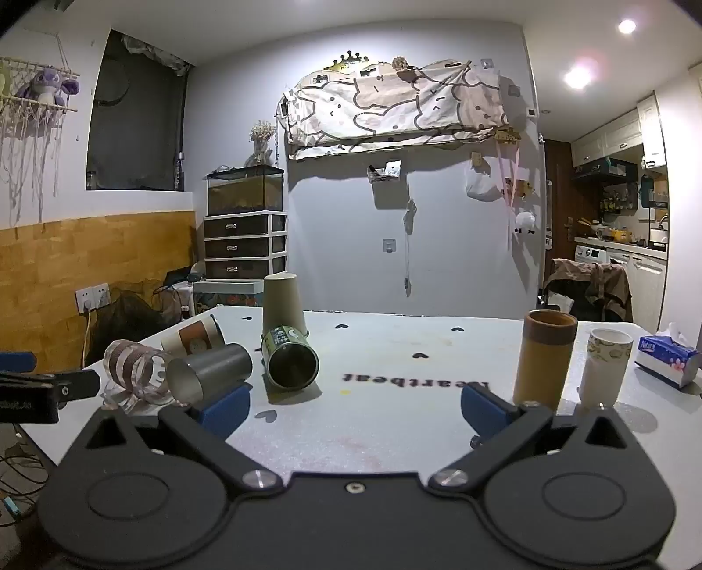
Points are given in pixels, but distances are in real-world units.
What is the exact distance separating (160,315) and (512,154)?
1466mm

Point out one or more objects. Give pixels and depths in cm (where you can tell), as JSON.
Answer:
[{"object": "tissue box", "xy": [667, 359]}, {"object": "tumbler", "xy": [208, 373], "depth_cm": 36.5}, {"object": "white patterned cup", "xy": [605, 366], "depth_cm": 30.8}, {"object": "tall tan cylinder cup", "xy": [546, 359], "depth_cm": 33.4}]

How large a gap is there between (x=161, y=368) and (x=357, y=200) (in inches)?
44.05

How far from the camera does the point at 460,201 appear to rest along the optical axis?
1236mm

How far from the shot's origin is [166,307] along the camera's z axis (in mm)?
1227

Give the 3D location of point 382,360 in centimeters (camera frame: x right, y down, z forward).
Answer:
(4.0, 9.4, 54.0)

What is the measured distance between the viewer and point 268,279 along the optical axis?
508 mm

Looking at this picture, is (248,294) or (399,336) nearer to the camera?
(399,336)

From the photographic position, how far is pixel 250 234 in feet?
4.096

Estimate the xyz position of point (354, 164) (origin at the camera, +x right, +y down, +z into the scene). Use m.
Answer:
(-0.018, -0.592, 1.296)

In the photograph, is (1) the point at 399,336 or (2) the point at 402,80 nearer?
(1) the point at 399,336

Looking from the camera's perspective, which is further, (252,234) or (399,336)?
(252,234)

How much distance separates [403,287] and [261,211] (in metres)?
0.671

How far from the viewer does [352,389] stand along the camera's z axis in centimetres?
44.5

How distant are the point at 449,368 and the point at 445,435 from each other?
0.176 metres

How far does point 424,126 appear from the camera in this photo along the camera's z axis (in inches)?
45.53

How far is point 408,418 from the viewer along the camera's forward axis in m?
0.370

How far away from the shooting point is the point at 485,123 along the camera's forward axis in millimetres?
1087
